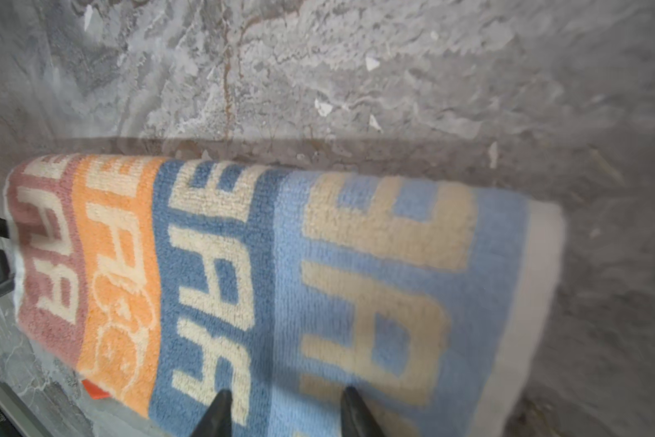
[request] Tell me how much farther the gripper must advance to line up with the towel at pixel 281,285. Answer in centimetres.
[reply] 1.7 centimetres
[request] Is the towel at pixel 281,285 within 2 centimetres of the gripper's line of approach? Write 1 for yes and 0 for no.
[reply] 0
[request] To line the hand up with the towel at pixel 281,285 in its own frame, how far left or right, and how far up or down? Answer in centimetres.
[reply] 0.1 centimetres left and 3.4 centimetres up
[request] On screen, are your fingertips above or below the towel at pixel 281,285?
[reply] below
